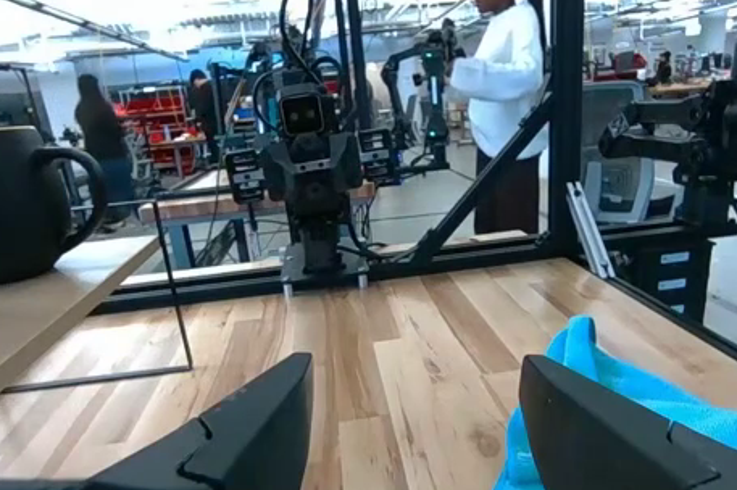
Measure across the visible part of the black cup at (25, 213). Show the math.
Actual size: about 10.8 cm
Endpoints: (5, 128), (40, 273)
Apparent size = sqrt((40 - 5)^2 + (273 - 128)^2) = 149 px
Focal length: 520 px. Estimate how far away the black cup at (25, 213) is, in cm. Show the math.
Distance from the camera = focal length * actual size / apparent size = 520 * 10.8 / 149 = 37.7 cm
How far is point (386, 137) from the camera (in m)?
0.60
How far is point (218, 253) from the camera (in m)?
2.32
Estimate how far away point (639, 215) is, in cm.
240.4
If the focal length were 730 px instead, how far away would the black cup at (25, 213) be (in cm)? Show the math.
Distance from the camera = focal length * actual size / apparent size = 730 * 10.8 / 149 = 52.9 cm
